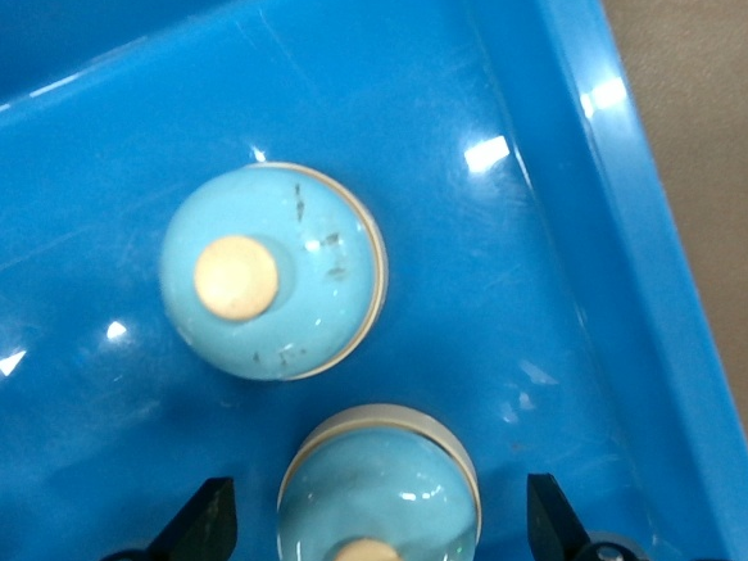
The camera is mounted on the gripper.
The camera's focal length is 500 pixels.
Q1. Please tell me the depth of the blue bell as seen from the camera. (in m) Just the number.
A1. 0.132

